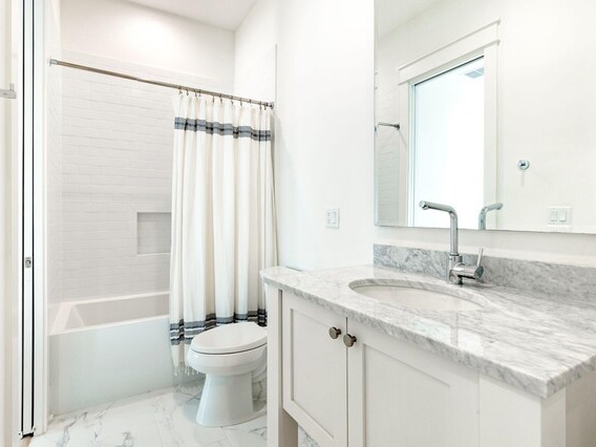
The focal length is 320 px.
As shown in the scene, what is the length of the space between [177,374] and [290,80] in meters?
2.04

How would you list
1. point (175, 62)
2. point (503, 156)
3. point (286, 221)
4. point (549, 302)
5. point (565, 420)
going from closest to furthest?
point (565, 420), point (549, 302), point (503, 156), point (286, 221), point (175, 62)

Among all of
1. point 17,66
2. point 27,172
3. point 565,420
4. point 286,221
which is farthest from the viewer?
point 286,221

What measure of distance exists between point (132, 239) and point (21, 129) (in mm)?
1186

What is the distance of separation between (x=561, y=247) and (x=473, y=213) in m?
0.26

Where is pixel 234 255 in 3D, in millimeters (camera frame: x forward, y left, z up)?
(2136, 427, -214)

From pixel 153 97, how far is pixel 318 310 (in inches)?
98.0

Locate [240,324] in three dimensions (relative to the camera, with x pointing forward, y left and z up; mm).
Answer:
(2013, 363, -637)

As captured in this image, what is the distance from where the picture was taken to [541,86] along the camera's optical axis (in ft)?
3.04

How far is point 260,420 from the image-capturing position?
1.77 meters

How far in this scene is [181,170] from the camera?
199 centimetres

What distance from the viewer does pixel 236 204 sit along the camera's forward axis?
7.08 feet

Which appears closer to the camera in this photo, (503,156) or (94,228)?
(503,156)

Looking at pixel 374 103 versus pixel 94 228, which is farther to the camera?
pixel 94 228

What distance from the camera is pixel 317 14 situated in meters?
1.82

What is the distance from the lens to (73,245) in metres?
2.36

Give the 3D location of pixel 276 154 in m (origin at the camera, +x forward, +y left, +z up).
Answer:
(2.30, 0.16, 0.49)

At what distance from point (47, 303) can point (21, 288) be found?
19 centimetres

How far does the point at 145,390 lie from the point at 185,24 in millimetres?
2882

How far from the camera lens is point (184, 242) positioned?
78.2 inches

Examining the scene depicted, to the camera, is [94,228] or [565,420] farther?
[94,228]

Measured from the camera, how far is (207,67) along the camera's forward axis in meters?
2.88

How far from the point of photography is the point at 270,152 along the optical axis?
7.44ft
